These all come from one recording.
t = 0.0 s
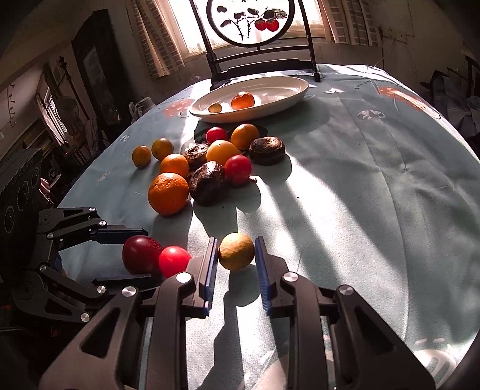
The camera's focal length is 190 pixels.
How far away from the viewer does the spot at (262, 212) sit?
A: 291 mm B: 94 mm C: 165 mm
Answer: C: 165 mm
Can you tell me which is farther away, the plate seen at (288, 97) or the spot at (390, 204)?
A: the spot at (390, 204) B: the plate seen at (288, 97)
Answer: B: the plate seen at (288, 97)
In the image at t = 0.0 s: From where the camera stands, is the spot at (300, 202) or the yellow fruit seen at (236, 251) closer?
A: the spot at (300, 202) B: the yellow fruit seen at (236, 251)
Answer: B: the yellow fruit seen at (236, 251)
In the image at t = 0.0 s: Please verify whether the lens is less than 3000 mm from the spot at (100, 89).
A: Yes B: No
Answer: A: Yes
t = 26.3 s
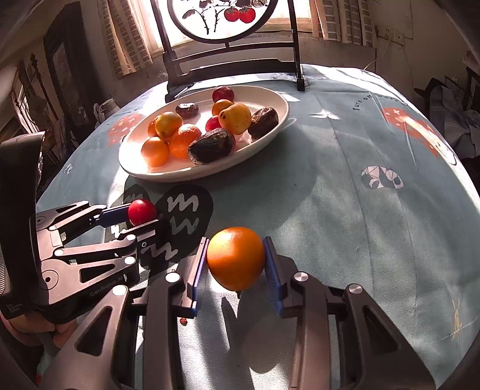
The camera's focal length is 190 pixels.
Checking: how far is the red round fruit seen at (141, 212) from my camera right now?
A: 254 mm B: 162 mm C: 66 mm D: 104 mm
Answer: B: 162 mm
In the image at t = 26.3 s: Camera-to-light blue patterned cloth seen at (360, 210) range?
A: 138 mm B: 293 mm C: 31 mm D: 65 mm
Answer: A: 138 mm
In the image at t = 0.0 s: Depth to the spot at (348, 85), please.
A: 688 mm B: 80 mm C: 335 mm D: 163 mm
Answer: C: 335 mm
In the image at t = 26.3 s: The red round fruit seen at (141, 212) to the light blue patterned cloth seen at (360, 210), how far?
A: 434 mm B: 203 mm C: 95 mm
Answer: B: 203 mm
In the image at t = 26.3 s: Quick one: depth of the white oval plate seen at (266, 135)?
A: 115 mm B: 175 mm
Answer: B: 175 mm
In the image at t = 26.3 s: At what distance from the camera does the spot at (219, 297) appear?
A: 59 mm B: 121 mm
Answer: B: 121 mm
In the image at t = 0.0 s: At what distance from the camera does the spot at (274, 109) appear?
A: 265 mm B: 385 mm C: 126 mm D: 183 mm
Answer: A: 265 mm
